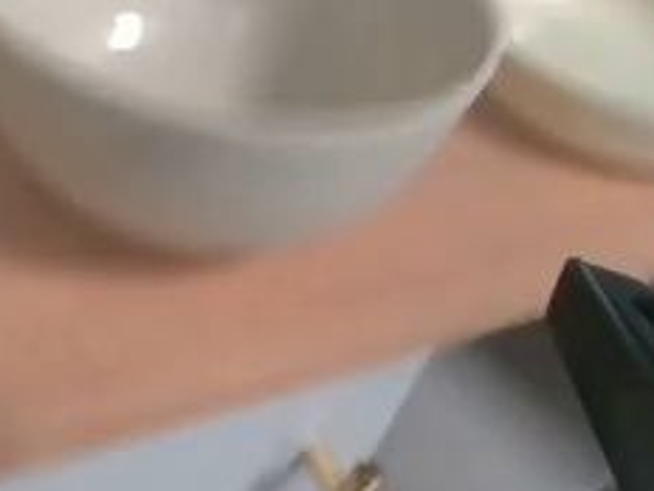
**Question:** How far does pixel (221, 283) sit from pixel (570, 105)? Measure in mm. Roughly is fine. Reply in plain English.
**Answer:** About 137 mm, straight-line.

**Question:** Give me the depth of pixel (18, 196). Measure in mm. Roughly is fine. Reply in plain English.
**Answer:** It's about 229 mm away.

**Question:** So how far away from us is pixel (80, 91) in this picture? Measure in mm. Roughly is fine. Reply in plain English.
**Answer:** Approximately 174 mm.

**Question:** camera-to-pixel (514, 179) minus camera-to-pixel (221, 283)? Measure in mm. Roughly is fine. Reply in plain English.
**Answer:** Something like 70 mm.

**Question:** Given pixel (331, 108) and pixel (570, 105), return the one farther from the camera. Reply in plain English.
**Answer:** Pixel (570, 105) is more distant.

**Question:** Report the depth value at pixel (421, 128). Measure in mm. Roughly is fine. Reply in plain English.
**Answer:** Roughly 198 mm from the viewpoint.

